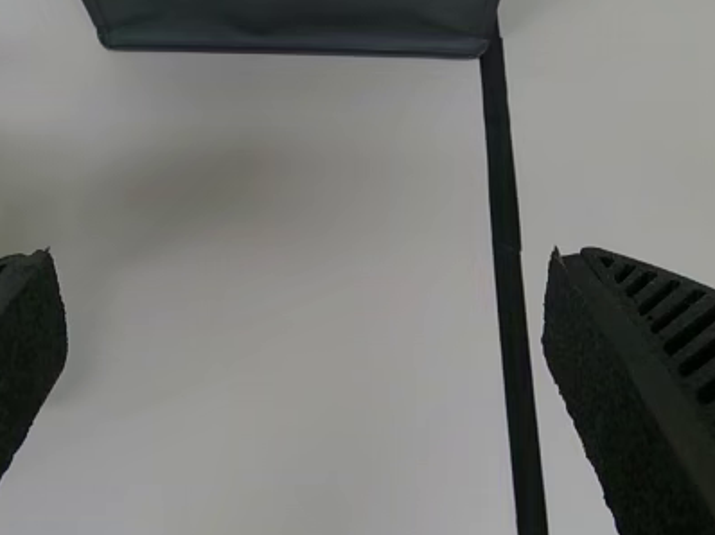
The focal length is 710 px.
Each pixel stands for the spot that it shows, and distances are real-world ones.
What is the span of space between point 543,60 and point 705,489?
0.511 metres

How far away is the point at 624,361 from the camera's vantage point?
0.086 m

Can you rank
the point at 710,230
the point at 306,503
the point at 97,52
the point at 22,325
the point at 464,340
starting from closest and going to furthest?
the point at 22,325
the point at 306,503
the point at 464,340
the point at 710,230
the point at 97,52

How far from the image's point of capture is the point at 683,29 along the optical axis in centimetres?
55.0

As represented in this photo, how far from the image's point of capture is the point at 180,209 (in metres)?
0.477

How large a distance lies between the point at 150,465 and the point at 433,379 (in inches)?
6.93

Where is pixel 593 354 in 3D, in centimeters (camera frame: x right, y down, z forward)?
(3.2, 1.2, 9.5)

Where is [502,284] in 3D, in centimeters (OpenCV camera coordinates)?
(9.5, 1.1, 46.5)

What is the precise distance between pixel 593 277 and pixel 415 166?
400 mm

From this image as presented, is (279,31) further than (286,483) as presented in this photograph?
Yes

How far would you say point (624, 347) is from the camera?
8.8cm

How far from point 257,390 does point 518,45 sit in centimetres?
32.5

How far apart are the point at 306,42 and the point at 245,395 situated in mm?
260

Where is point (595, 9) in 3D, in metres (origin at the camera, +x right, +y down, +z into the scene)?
(0.191, -0.207, 0.554)

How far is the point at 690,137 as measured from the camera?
0.513 metres

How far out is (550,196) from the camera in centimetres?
49.0

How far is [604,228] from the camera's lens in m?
0.483

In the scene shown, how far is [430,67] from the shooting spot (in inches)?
20.73

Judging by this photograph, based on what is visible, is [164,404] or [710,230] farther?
[710,230]

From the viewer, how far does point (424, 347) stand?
44.9 cm

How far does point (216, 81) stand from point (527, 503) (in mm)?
356

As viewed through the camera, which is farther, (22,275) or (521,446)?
(521,446)

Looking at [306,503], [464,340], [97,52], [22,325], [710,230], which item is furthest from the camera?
[97,52]
